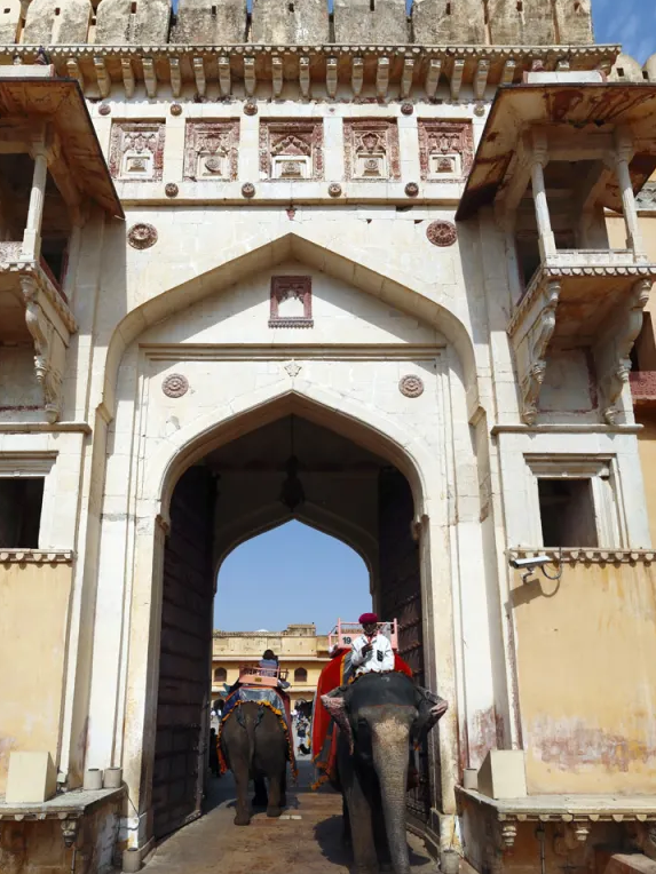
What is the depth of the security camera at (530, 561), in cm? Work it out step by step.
Endpoints: (509, 564), (552, 559)
Physical size ≈ 38.1 cm
Size in the image = √((552 - 509)² + (564 - 559)²) = 43 px
Focal length ≈ 830 px
Distance = focal length × physical size / size in the image = 830 × 38.1 / 43 = 735.4 cm
